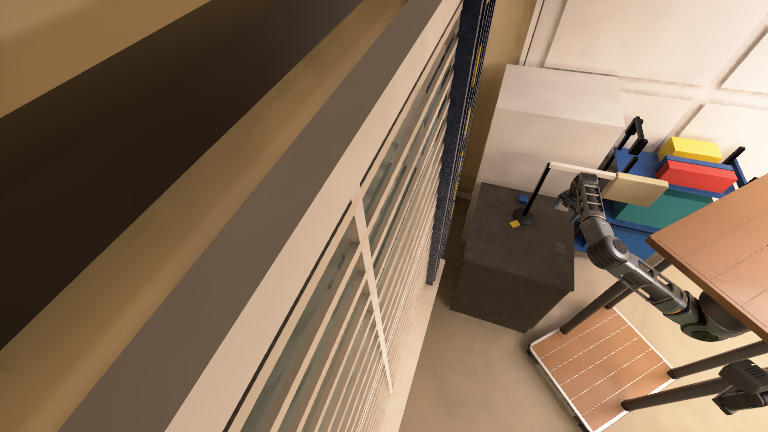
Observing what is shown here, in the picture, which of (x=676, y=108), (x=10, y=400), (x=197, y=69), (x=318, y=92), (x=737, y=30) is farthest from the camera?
(x=676, y=108)

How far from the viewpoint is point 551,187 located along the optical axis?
6.521ft

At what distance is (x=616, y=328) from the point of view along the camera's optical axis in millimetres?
2202

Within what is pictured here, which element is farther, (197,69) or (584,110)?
(584,110)

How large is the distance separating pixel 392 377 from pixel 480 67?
46.05 inches

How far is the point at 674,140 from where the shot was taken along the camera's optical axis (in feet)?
6.38

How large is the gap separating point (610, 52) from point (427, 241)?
160.8 cm

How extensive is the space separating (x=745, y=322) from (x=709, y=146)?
153.6 cm

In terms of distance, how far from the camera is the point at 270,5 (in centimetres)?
14.7

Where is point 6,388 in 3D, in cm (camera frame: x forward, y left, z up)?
(20.3, 24.6, -11.2)

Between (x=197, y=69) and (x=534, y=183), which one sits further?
(x=534, y=183)

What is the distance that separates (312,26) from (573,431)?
8.633 feet

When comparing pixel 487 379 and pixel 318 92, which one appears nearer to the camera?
pixel 318 92

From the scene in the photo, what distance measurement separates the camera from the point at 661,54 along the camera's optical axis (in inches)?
66.96

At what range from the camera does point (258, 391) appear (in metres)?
0.23

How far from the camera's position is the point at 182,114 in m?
0.12

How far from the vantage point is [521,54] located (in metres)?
1.95

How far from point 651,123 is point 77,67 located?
104.50 inches

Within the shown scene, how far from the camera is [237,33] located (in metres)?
0.13

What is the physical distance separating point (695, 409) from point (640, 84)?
209.9 centimetres

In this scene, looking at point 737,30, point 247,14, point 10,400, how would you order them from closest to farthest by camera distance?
point 247,14
point 10,400
point 737,30

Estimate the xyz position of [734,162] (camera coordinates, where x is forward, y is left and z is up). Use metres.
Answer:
(1.921, -2.166, 0.331)

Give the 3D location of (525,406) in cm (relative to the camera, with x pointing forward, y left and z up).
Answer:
(206.3, -93.9, -126.5)
